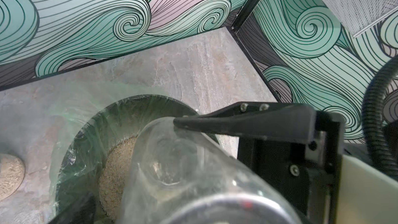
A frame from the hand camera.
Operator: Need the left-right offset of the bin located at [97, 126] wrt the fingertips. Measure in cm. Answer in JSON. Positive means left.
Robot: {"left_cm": 10.3}
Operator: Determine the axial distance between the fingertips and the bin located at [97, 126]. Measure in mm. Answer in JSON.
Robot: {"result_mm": 115}
